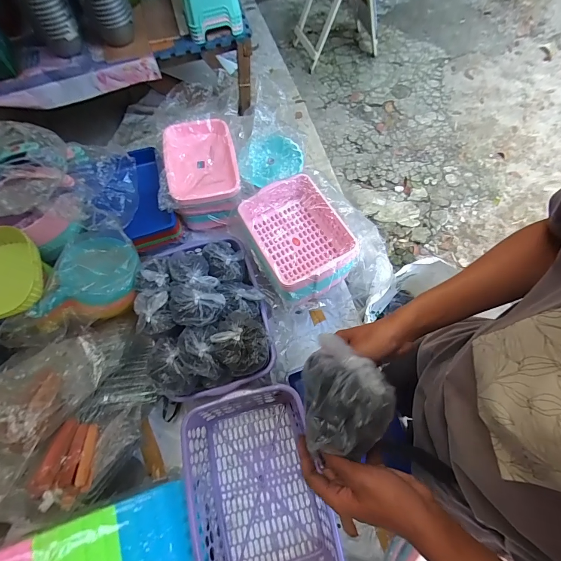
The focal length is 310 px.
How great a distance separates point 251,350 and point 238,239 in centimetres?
36.1

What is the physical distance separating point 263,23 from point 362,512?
2.49 m

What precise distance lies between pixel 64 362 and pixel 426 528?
814 millimetres

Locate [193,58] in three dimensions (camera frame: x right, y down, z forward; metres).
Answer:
(-0.405, -1.025, 1.474)

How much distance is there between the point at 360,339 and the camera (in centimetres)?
43.0

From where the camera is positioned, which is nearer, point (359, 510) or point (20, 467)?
point (359, 510)

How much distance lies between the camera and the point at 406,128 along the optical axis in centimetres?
185.2

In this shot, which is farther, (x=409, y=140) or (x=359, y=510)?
(x=409, y=140)

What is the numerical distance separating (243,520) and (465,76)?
2581 mm

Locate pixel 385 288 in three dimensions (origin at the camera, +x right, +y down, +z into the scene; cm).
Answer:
(29.6, 2.3, 88.5)

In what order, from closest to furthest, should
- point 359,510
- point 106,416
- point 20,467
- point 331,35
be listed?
point 359,510
point 20,467
point 106,416
point 331,35

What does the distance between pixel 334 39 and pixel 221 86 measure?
4.809 ft

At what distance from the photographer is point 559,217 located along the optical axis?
13.33 inches

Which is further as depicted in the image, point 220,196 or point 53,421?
point 220,196

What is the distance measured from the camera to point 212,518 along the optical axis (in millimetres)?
789

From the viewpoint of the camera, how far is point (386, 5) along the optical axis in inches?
83.81

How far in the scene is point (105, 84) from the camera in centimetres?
143.8

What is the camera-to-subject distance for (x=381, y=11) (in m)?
2.08

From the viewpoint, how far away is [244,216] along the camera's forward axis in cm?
89.5

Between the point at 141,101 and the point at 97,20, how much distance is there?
51.9 centimetres

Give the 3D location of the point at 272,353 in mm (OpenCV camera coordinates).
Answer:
(-22, 197, 834)

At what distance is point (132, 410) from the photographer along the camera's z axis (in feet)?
2.57

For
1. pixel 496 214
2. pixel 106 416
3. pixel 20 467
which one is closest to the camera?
pixel 20 467
